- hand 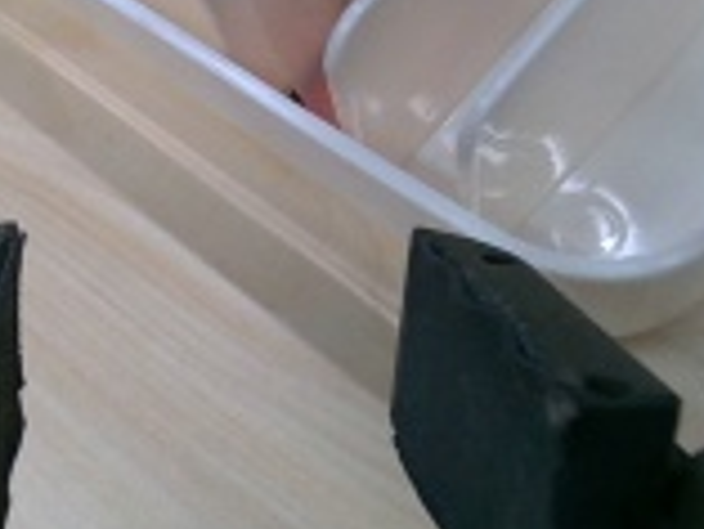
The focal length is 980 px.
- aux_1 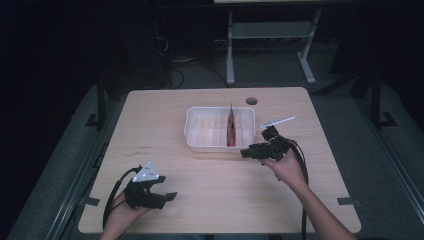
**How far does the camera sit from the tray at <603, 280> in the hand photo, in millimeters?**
Roughly 159 mm.

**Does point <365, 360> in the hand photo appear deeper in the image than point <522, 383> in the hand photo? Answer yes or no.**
Yes.

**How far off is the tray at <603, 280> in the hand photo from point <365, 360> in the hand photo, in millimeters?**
Roughly 52 mm.

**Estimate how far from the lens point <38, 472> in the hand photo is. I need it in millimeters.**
Roughly 195 mm.

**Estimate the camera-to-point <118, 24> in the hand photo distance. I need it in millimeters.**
Roughly 187 mm.

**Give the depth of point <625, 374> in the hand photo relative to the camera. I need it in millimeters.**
Roughly 79 mm.

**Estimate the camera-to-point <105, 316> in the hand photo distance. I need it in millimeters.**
Roughly 206 mm.

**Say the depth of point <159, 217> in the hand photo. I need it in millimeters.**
Roughly 214 mm.

